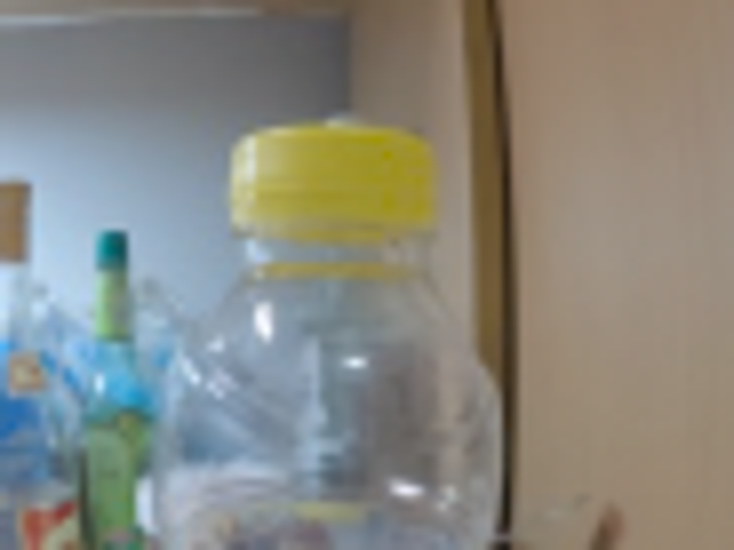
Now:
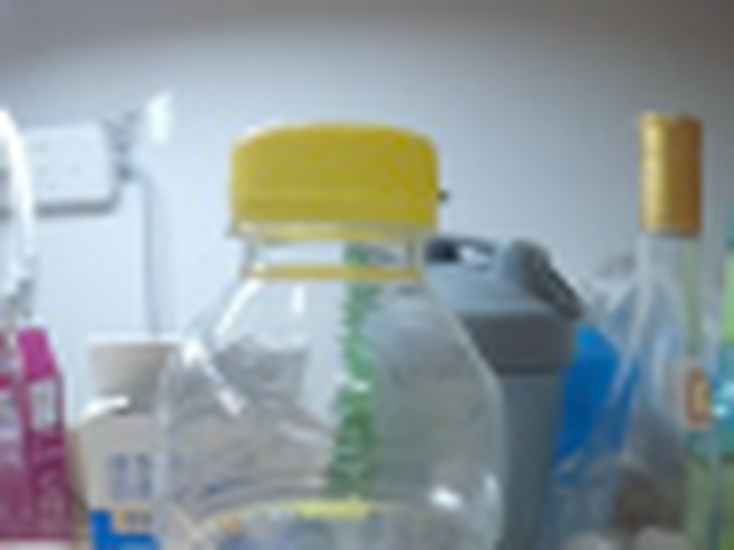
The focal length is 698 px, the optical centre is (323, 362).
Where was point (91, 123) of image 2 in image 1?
out of view
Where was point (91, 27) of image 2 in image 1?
out of view
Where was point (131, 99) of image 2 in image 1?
out of view
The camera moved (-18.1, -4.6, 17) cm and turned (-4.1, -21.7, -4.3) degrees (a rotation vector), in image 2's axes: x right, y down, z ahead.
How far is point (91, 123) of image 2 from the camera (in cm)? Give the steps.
In image 1: out of view, so can't triangulate
Estimated depth ≈ 62.1 cm
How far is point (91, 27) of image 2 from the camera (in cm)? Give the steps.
In image 1: out of view, so can't triangulate
Estimated depth ≈ 60.4 cm
